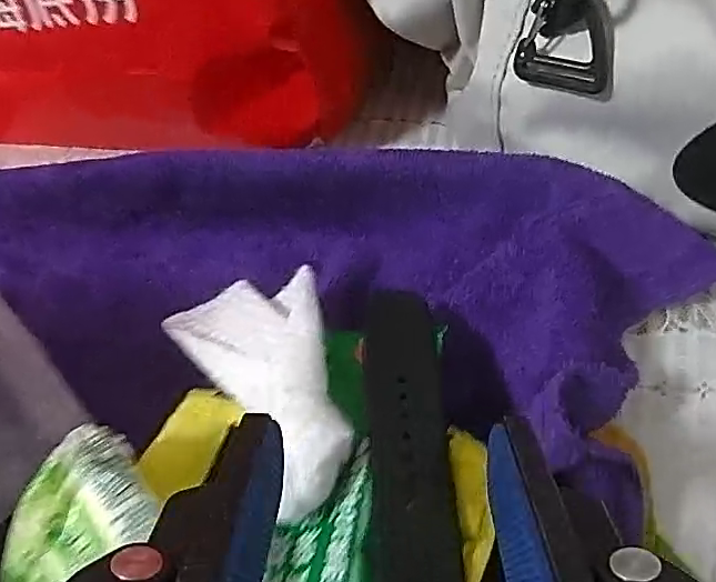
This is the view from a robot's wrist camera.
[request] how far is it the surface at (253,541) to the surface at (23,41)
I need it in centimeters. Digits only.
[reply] 27.4
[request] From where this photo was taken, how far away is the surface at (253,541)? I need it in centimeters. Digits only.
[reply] 9.2
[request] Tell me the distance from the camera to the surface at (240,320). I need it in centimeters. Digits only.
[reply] 20.8
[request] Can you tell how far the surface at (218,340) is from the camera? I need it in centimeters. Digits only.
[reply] 20.5
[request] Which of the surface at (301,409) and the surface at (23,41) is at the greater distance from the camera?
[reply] surface at (23,41)
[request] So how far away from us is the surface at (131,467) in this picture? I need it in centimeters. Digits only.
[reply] 16.5
